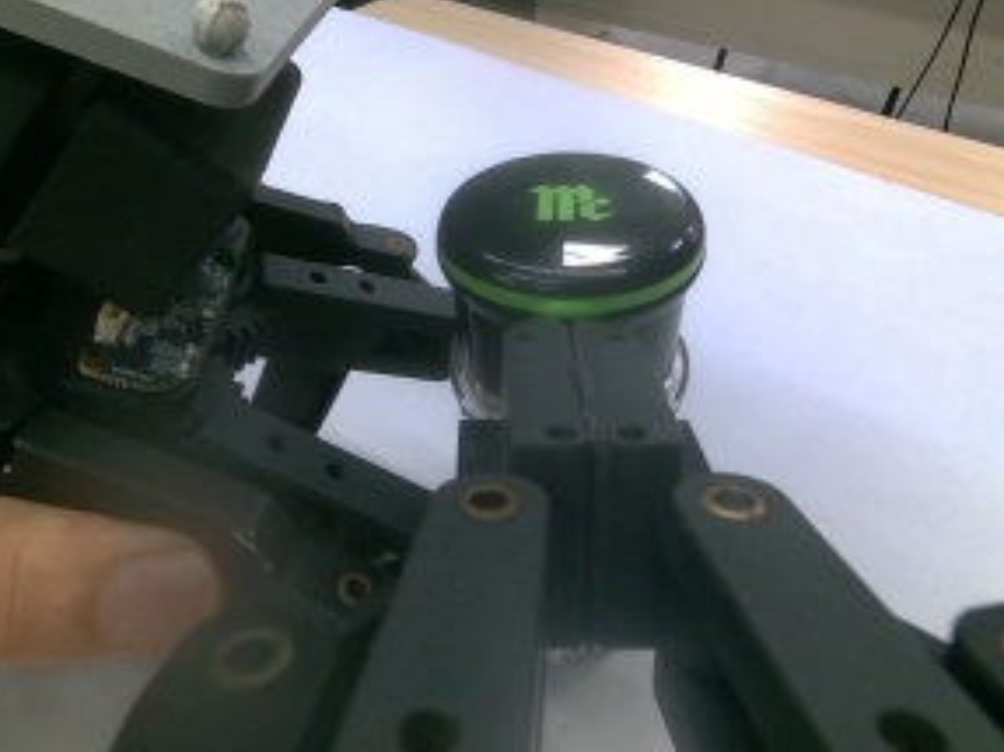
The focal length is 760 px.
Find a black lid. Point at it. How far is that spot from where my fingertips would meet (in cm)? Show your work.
Where the fingertips would meet: at (555, 375), depth ≈ 11.2 cm
Black lid: at (571, 229), depth ≈ 10.0 cm
Ahead = object depth - fingertip depth = 10.0 - 11.2 = -1.2 cm
Right of the fingertips ≈ 0.1 cm
Down from the fingertips ≈ -2.0 cm
Straight-line distance = √(ahead² + right² + down²) = √((-1.2)² + 0.1² + (-2.0)²) = 2.3 cm
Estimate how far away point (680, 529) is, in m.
0.07
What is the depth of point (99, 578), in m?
0.09
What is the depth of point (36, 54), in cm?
8.2
